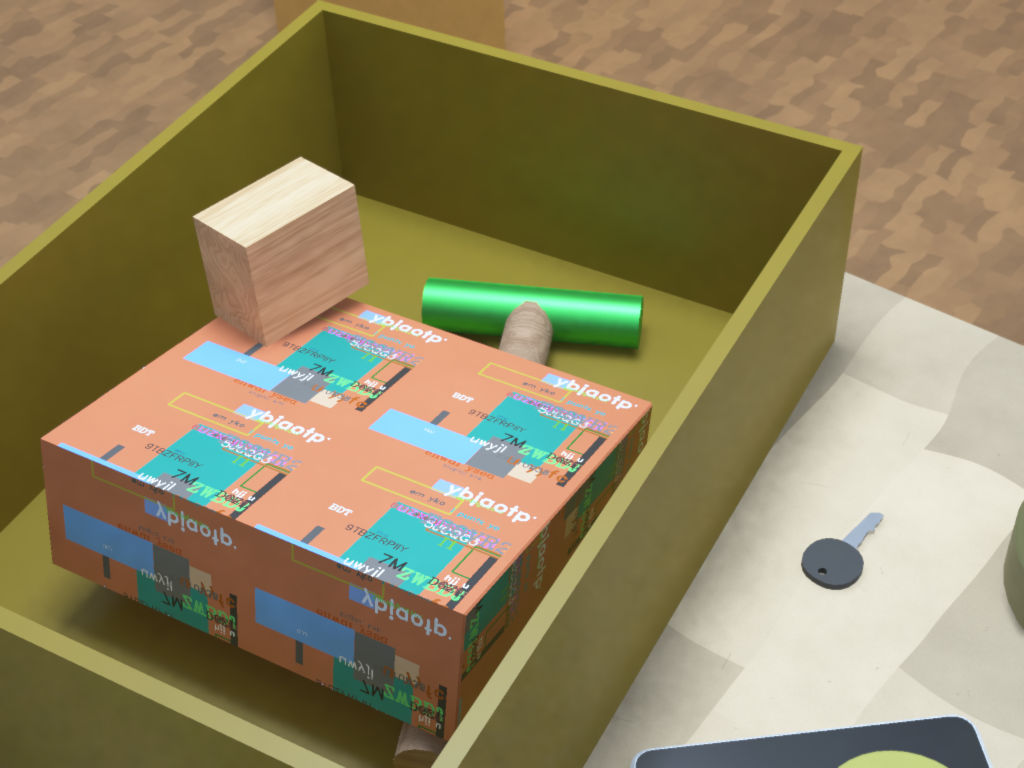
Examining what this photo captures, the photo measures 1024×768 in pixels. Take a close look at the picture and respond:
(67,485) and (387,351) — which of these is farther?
(387,351)

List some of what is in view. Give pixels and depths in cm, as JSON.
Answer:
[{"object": "key", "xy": [839, 556], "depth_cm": 72.7}]

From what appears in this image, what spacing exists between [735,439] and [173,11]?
6.924ft

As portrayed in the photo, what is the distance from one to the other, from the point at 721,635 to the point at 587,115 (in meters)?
0.271

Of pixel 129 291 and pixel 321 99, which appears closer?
pixel 129 291

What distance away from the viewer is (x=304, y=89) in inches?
34.01

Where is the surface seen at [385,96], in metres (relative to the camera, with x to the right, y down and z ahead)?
(-0.067, -0.153, 0.872)

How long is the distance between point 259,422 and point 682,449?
0.176 m

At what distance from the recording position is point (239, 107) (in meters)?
0.815

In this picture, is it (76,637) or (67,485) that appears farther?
(76,637)

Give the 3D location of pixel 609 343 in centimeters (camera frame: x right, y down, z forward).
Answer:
(4.9, -2.0, 82.2)

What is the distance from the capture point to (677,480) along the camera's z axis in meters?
0.646

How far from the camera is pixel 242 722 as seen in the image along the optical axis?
20.90 inches

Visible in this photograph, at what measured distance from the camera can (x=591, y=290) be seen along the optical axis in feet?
2.839

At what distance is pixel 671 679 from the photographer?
685 millimetres

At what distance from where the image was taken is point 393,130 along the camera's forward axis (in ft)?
2.905

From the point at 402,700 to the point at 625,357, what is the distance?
26.3 cm

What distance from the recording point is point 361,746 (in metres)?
0.661
